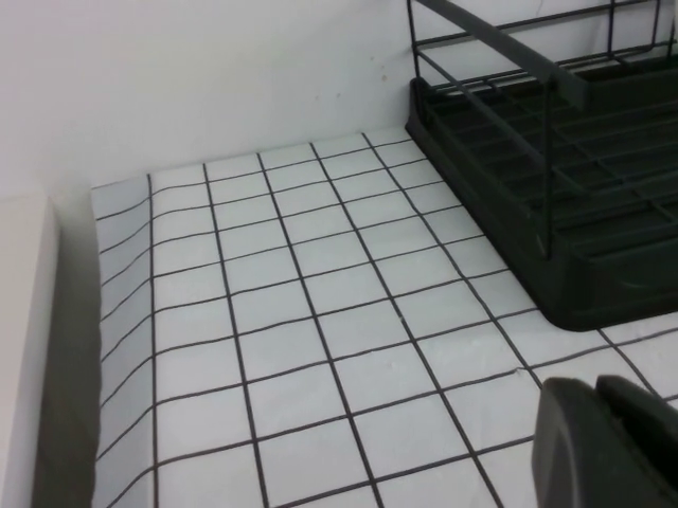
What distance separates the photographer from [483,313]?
0.419m

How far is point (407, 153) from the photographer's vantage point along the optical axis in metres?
0.609

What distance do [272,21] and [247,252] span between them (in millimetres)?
206

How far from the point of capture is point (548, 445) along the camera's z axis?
0.359ft

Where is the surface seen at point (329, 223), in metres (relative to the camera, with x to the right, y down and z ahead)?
(-0.009, -0.030, 0.522)

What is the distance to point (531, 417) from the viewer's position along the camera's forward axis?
13.72 inches

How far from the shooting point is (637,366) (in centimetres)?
37.3

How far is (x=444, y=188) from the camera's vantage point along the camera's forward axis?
552 millimetres

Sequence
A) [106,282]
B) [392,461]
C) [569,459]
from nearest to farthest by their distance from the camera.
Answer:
[569,459], [392,461], [106,282]

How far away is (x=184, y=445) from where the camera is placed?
35.1 cm

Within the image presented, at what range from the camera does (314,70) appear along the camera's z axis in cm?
58.7

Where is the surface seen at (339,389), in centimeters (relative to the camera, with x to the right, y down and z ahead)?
(-0.1, 7.6, 37.5)

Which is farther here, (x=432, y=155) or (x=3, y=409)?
(x=432, y=155)

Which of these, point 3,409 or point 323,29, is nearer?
point 3,409

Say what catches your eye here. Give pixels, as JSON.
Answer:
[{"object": "rack", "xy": [551, 212]}]

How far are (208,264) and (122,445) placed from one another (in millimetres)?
164

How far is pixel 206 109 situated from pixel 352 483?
379 millimetres

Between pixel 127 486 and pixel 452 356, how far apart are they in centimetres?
19.5
